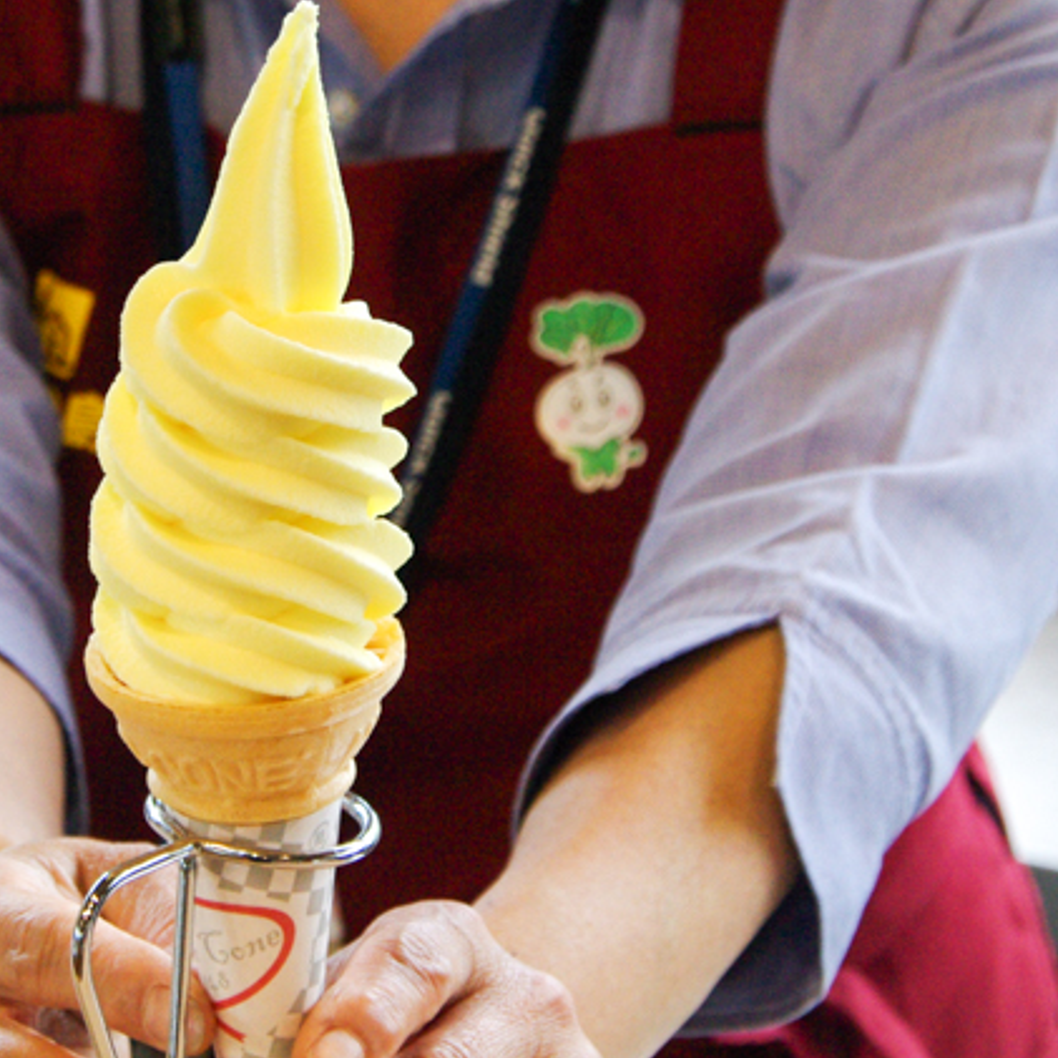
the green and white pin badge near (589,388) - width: 3 cm
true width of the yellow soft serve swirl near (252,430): 6 cm
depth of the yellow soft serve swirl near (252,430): 50 cm
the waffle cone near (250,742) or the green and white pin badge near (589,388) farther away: the green and white pin badge
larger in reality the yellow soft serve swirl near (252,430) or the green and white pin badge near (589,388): the yellow soft serve swirl
